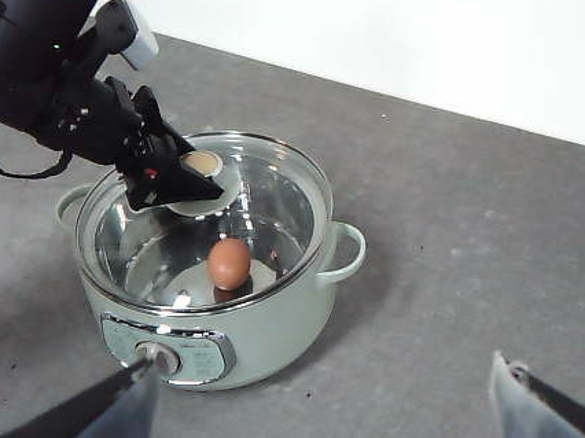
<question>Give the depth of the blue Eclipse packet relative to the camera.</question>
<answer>I can't spot any blue Eclipse packet.</answer>
<question>Locate the egg with one point.</question>
<answer>(228, 262)</answer>
